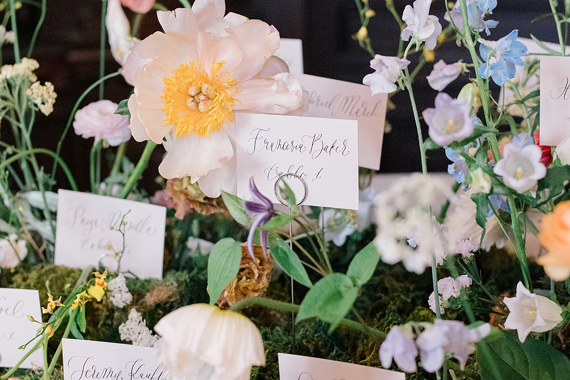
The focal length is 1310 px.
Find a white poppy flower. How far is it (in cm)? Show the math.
Location: (209, 352)
Edges: (160, 320), (250, 379)
Span in the image = √((250 − 160)² + (379 − 320)²) = 108 px
Actual span ≈ 6.4 cm
Depth = focal length × actual span ÷ span in the image = 1310 × 6.4 ÷ 108 = 77.6 cm
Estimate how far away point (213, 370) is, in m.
0.784
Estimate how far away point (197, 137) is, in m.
0.899
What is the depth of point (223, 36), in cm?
87.6
